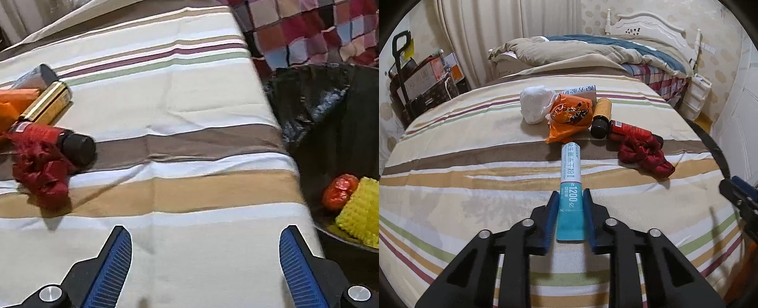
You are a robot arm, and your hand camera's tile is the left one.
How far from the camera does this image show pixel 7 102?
0.822 feet

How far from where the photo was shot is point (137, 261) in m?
0.14

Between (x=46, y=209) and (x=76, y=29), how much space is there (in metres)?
0.33

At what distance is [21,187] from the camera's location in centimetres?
20.1

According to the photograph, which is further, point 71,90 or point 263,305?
point 71,90

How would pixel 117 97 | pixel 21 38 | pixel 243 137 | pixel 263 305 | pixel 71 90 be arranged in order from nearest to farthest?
pixel 263 305 → pixel 243 137 → pixel 117 97 → pixel 71 90 → pixel 21 38

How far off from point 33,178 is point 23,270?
0.189ft

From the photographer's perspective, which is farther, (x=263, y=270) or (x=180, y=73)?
(x=180, y=73)

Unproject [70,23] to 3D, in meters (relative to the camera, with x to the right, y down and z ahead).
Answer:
(-0.182, -0.196, 0.422)

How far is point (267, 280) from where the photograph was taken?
124 millimetres

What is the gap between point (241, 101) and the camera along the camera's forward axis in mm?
215

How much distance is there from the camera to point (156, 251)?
14.5cm

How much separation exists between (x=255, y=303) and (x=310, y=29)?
672 mm

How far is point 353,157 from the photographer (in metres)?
0.35

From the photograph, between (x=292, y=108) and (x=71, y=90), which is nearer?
(x=71, y=90)

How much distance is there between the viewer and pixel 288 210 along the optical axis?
14.6cm

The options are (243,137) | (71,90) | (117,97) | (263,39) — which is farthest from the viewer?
(263,39)

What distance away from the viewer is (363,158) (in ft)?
1.14

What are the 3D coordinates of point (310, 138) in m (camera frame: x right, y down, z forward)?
(0.141, -0.019, 0.347)

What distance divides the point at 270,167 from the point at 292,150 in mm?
181

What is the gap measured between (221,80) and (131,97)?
7.4cm

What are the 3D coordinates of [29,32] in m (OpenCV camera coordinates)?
(-1.046, -0.782, 1.731)

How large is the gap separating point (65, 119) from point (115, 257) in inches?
7.14
